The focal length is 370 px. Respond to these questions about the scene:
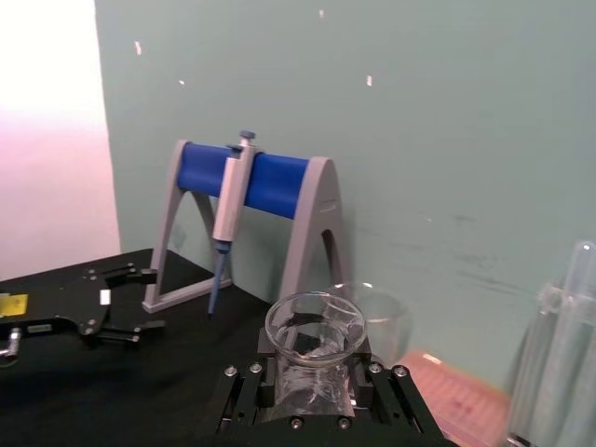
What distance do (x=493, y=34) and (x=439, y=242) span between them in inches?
8.25

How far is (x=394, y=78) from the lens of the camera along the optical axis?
409 mm

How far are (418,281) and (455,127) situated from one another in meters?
0.179

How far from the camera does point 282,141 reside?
21.61 inches

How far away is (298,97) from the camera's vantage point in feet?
1.676

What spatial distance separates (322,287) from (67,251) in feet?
2.647

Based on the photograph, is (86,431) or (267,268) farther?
(267,268)

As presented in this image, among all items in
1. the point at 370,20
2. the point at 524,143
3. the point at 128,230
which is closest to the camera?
the point at 524,143

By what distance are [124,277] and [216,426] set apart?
33.9 cm

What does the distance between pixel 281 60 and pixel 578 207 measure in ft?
1.310

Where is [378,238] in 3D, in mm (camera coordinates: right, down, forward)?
(105, 19, 463)

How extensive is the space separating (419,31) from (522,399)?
1.270ft

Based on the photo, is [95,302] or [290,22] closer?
[95,302]

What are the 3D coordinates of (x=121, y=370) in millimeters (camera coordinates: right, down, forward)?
(-217, 183, 454)

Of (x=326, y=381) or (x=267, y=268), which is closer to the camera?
(x=326, y=381)

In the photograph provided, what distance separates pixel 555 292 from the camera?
302mm

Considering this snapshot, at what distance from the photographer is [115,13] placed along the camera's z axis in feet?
2.766

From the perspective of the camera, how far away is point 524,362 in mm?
354

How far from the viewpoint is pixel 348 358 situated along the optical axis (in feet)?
0.475

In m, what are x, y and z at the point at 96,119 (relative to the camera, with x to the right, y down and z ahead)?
(-0.529, -0.276, 0.966)

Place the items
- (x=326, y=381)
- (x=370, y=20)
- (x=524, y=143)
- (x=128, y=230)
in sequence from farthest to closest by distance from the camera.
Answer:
(x=128, y=230) > (x=370, y=20) > (x=524, y=143) > (x=326, y=381)

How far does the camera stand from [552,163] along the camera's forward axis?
321 millimetres

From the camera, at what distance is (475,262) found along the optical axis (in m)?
0.384
